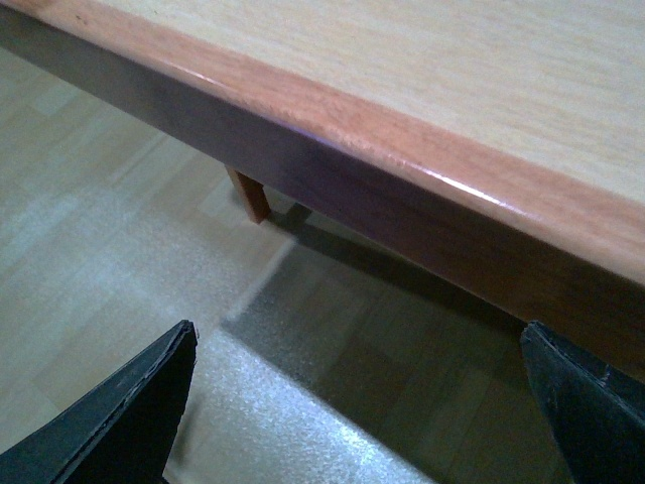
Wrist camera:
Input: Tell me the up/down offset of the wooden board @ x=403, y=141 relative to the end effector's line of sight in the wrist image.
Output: Up: 1.5 inches.
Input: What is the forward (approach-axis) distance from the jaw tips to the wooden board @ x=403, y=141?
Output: 1.5 inches.
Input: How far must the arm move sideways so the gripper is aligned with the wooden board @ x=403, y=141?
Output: Right: 0.6 inches.
